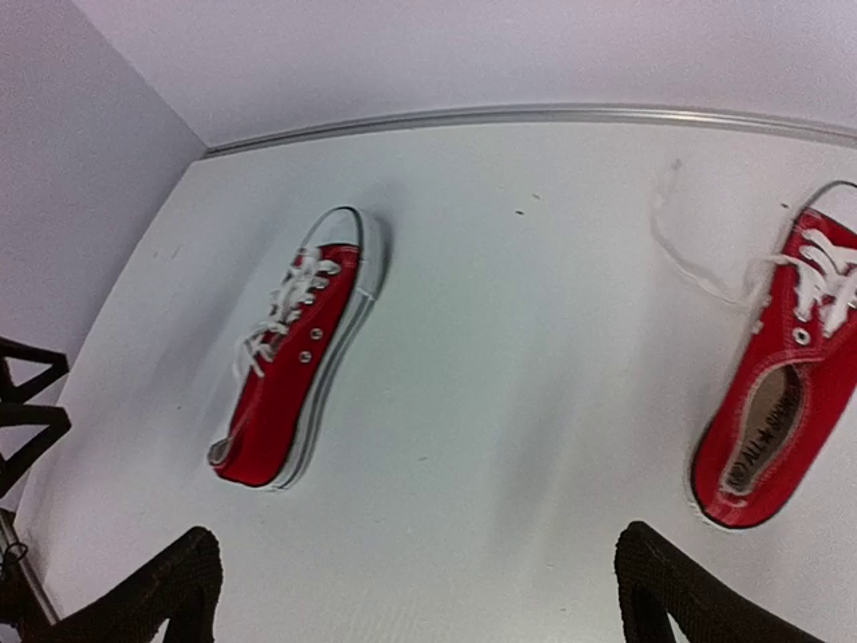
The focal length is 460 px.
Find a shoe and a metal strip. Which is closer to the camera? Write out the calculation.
Shoe: at (287, 361), depth ≈ 32.3 cm
Metal strip: at (569, 114), depth ≈ 40.0 cm
Comparison: 32.3 < 40.0
Answer: shoe
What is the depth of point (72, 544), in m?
0.407
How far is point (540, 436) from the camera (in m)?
0.274
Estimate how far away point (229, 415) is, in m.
0.390
